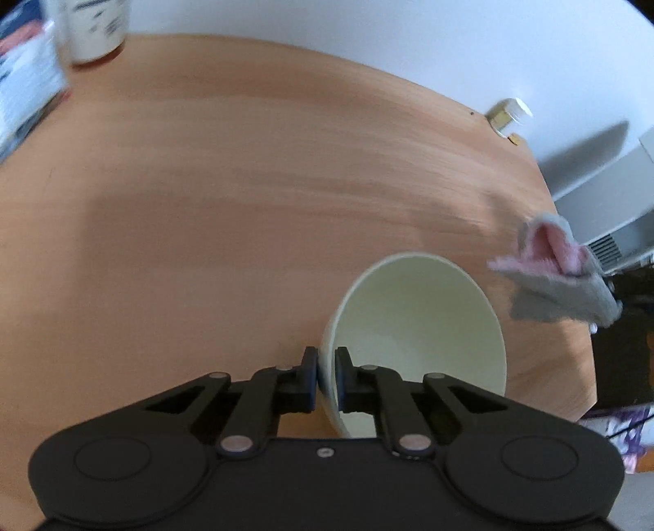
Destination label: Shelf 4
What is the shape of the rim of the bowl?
The rim of the bowl is round.

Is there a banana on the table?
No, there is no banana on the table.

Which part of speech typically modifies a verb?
An adverb.

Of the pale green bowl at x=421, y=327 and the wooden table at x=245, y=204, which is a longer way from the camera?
the wooden table

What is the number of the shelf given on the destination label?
The destination label gives shelf number 4.

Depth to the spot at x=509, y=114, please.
0.368 m

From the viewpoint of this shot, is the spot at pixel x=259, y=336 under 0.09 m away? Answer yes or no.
no

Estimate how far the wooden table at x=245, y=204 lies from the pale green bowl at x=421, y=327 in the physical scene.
0.140 m

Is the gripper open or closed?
Slightly open.

